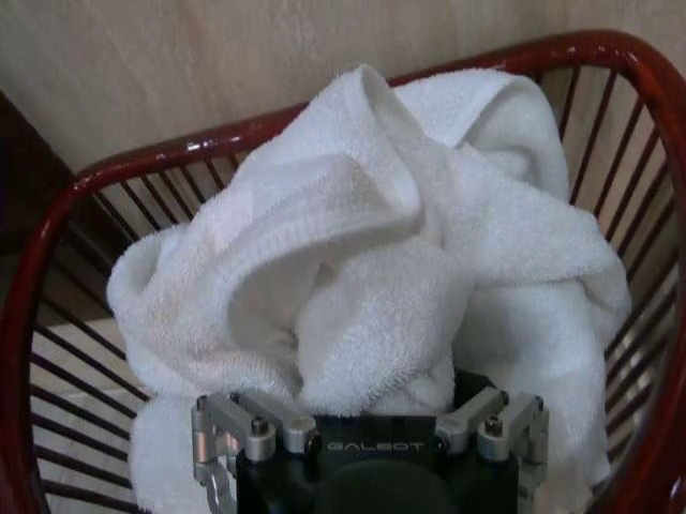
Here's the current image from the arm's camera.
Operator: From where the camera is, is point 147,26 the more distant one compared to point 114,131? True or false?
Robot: False.
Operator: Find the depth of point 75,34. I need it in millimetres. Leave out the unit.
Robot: 223
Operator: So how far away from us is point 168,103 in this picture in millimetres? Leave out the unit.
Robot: 247
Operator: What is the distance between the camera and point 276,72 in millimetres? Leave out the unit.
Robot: 233
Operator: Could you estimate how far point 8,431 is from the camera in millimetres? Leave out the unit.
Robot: 185
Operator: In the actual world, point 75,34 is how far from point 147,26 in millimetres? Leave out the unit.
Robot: 49
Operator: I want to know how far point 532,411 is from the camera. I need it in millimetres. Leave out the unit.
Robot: 150
